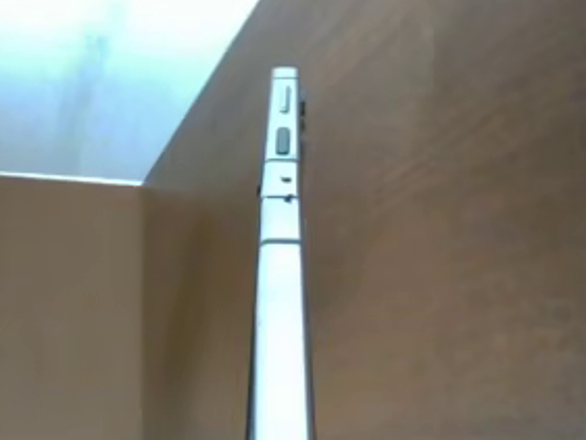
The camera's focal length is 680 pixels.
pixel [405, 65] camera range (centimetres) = 38
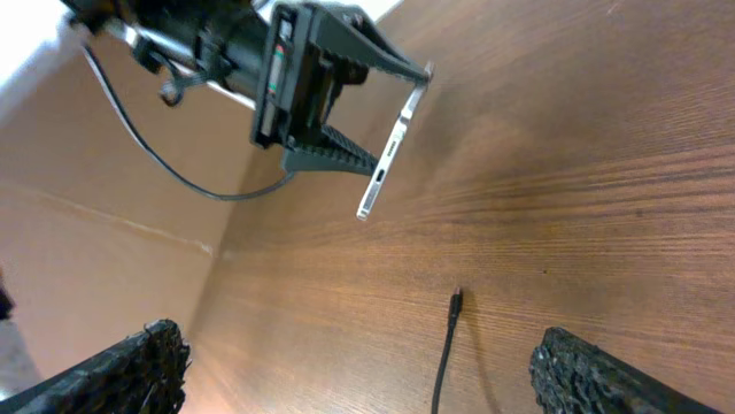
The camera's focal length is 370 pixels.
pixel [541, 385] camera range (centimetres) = 9
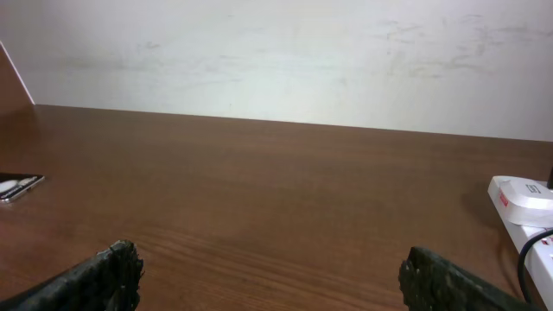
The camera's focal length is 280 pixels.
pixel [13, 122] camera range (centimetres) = 76
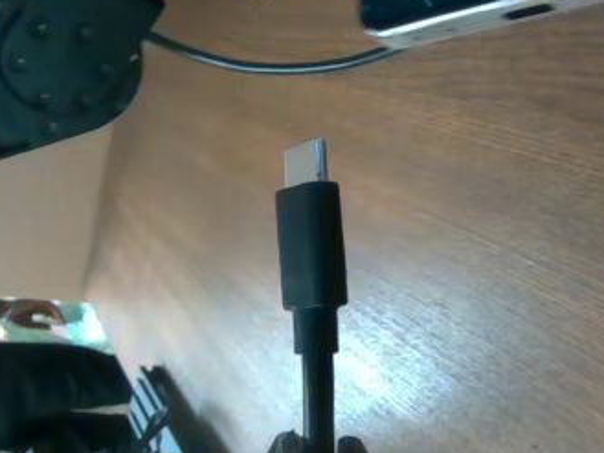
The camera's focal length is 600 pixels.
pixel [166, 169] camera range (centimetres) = 67
